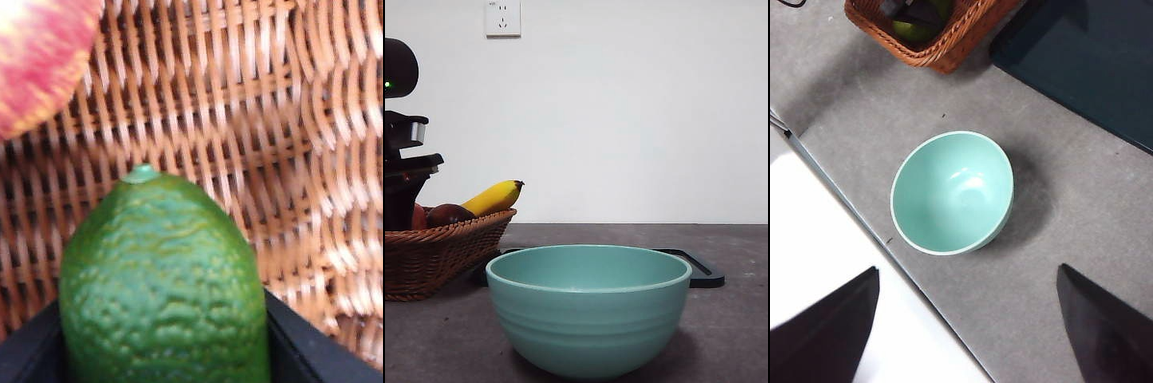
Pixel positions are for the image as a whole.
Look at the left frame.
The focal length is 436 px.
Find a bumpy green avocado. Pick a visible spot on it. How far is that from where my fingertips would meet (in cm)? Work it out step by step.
Where the fingertips would meet: at (171, 298), depth ~ 12.3 cm
Bumpy green avocado: at (166, 309), depth ~ 8.3 cm
Ahead = object depth - fingertip depth = 8.3 - 12.3 = -4.0 cm
Right of the fingertips ~ -0.1 cm
Down from the fingertips ~ -0.7 cm
Straight-line distance = sqrt(ahead**2 + right**2 + down**2) = sqrt((-4.0)**2 + (-0.1)**2 + (-0.7)**2) = 4.1 cm
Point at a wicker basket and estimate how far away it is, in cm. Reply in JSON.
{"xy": [353, 154], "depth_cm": 13.1}
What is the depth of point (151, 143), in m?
0.144
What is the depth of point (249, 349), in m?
0.088
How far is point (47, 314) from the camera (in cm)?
10.3
